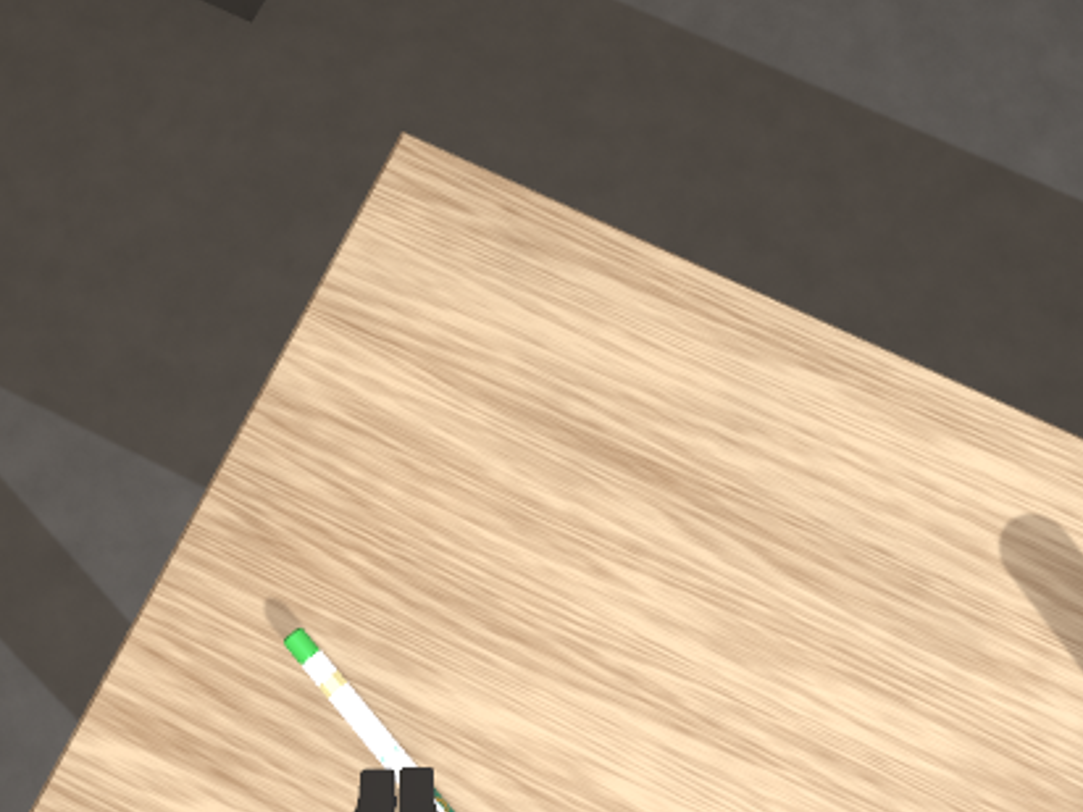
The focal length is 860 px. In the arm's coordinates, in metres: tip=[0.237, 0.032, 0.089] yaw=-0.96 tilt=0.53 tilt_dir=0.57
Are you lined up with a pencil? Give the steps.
Pencil: pixel (382, 742)
Spot straight below the gripper: (405, 734)
Error right in the picture ≈ -0.008 m
Error up in the picture ≈ -0.001 m
Picture right, in the arm's axes = (cos(yaw), sin(yaw)) = (cos(-0.96), sin(-0.96)) = (0.574, -0.819)
Picture up, in the arm's axes = (-sin(yaw), cos(yaw)) = (0.819, 0.574)
Move = error right × picture right + error up × picture up = -0.008 × (0.574, -0.819) + (-0.001) × (0.819, 0.574) = (-0.005, 0.006) m
Target = tip + move = (0.237, 0.032) + (-0.005, 0.006) = (0.232, 0.038) m
Distance to move = √((-0.005)² + 0.006²) = 0.008 m
Lined up (within 0.02 m)? 0.008 < 0.02, so yes
